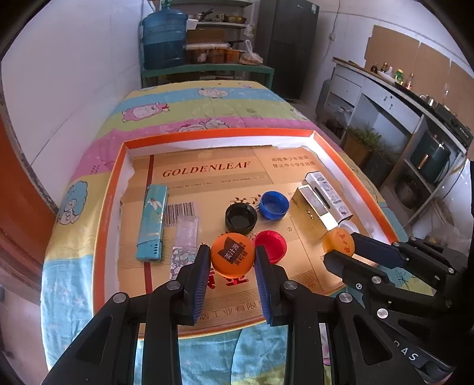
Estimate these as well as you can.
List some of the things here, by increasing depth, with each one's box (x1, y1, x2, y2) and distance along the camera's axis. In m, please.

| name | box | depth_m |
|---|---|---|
| teal lighter | [136, 185, 167, 262] | 0.144 |
| red bottle cap | [254, 230, 287, 264] | 0.161 |
| black bottle cap | [225, 203, 257, 235] | 0.179 |
| blue bottle cap | [259, 191, 289, 220] | 0.194 |
| small metal box | [303, 171, 353, 224] | 0.203 |
| green potted plant | [363, 146, 400, 188] | 0.920 |
| green potted plant | [343, 126, 381, 169] | 1.056 |

